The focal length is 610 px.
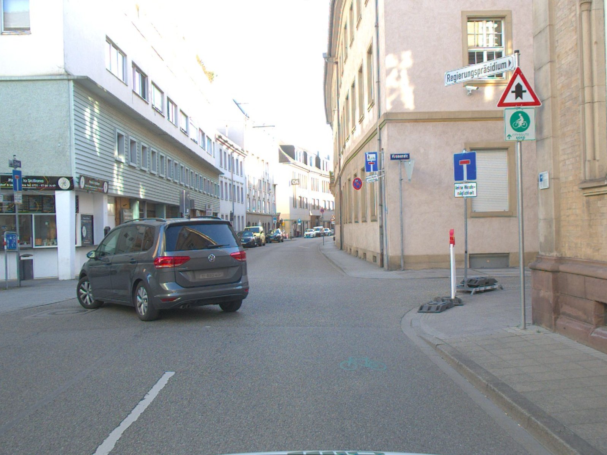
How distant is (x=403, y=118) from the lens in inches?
800

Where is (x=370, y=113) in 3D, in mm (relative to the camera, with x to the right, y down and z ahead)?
(2673, -4331, 24334)

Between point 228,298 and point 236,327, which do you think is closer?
point 236,327

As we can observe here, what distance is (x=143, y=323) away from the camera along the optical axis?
9554 millimetres

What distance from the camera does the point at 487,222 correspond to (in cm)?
2051

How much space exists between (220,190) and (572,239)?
4934 centimetres

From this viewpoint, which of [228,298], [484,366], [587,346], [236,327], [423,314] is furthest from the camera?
[423,314]

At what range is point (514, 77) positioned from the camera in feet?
26.5

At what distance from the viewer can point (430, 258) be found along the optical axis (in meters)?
20.4

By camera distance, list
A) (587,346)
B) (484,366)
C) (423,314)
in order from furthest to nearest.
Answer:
(423,314) → (587,346) → (484,366)

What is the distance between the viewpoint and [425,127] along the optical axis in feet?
67.0

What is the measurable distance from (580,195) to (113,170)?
65.0 feet

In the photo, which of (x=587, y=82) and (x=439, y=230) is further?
(x=439, y=230)

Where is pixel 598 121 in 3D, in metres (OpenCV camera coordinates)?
(3.44, -1.17, 7.13)

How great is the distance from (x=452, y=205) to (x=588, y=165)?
1334 centimetres

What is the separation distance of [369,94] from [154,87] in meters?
13.6

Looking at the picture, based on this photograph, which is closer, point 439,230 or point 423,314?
point 423,314

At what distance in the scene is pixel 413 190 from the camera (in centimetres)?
2043

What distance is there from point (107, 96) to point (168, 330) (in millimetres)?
15655

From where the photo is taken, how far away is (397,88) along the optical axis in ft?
66.9

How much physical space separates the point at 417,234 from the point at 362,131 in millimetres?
7835

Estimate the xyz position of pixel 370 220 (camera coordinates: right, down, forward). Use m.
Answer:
(2.75, -0.26, 25.30)

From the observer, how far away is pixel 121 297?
10.9 metres
